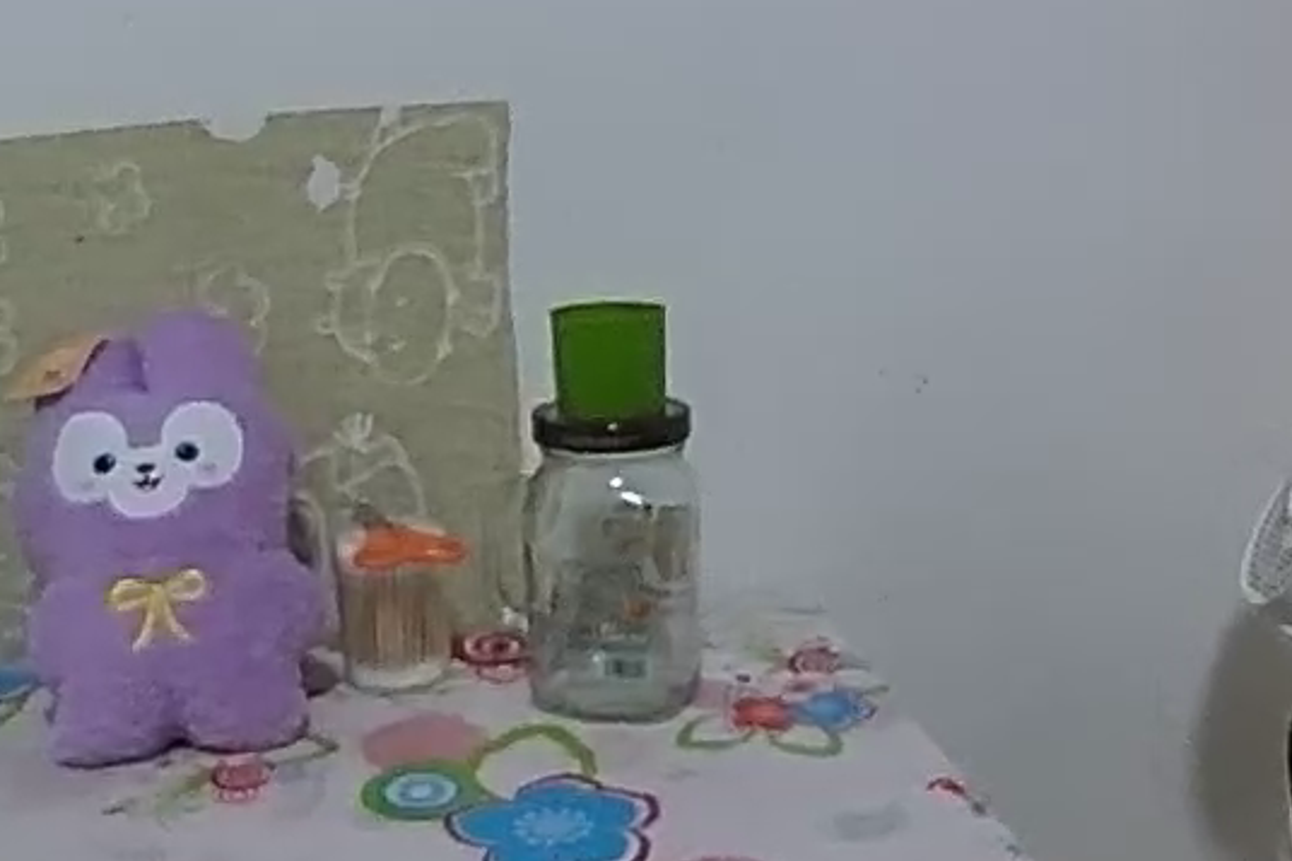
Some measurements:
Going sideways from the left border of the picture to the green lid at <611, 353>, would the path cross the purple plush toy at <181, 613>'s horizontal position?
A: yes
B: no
A
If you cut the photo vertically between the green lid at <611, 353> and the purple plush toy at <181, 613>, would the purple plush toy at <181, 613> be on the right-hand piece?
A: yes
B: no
B
